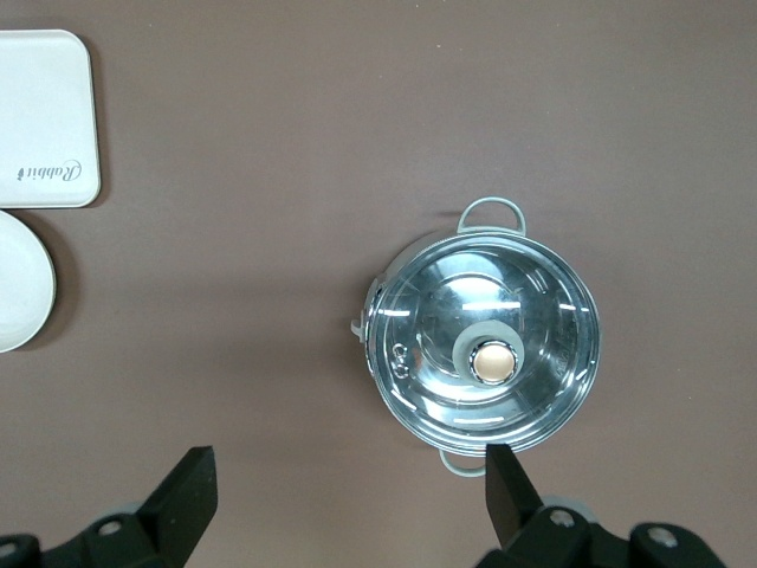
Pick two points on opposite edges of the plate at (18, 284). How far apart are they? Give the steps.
Physical span ≈ 14.9 cm
Opposite edges: (28, 228), (28, 341)
Span in pixels = 341 - 228 = 113 px
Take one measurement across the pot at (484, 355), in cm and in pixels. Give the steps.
Physical span ≈ 24.2 cm
Opposite edges: (395, 414), (567, 264)
Span in pixels = √((567 - 395)² + (414 - 264)²) = 228 px
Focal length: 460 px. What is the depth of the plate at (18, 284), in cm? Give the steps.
Depth = focal length × physical span / span in pixels = 460 × 14.9 / 113 = 60.7 cm
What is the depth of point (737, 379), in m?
0.602
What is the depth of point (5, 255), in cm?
60.6
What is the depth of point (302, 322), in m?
0.614
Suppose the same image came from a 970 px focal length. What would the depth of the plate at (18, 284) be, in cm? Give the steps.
Depth = focal length × physical span / span in pixels = 970 × 14.9 / 113 = 127.9 cm
